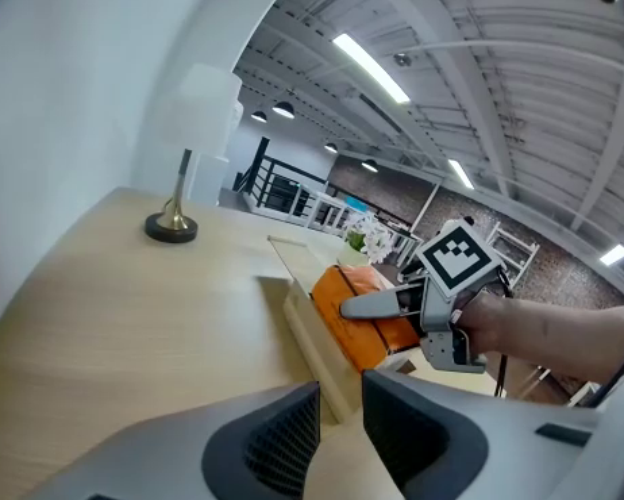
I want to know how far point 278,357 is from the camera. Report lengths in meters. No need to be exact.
0.29 meters
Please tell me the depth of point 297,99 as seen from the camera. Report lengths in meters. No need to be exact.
4.66 meters
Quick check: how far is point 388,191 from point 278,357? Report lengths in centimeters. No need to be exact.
587 centimeters
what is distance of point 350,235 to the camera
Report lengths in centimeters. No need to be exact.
73 centimeters
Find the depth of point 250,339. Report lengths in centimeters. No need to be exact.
30 centimeters
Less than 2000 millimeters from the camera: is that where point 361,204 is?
No
